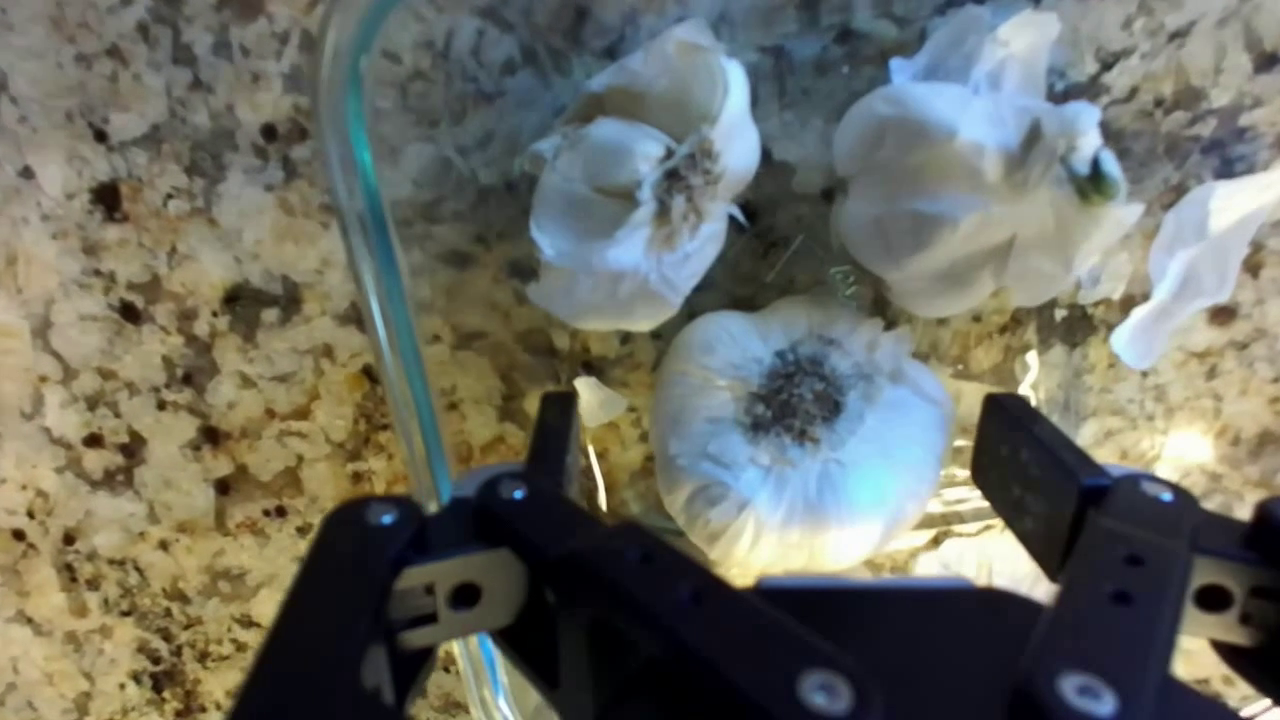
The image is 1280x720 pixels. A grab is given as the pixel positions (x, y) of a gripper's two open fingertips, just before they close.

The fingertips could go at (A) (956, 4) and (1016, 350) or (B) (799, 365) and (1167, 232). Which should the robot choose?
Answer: A

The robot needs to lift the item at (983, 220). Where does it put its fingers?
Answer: [[768, 245], [1157, 134]]

